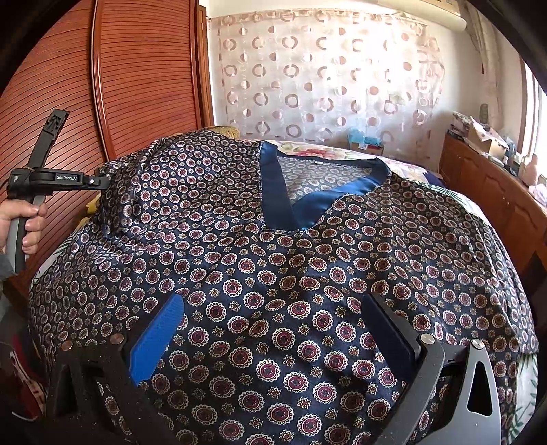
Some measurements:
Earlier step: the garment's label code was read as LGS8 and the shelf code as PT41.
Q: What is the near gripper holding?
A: The near gripper's open jaws don't appear to be holding anything.
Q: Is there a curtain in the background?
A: Yes, a light curtain with a ring pattern hangs at the back of the room.
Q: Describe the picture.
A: A dark patterned garment with a blue neckline is spread over a bed, with open gripper jaws in front and a hand holding another black gripper device at the left.
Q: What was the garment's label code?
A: The garment's label code was LGS8.
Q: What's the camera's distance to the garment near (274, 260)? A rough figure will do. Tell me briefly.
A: That's 18 cm.
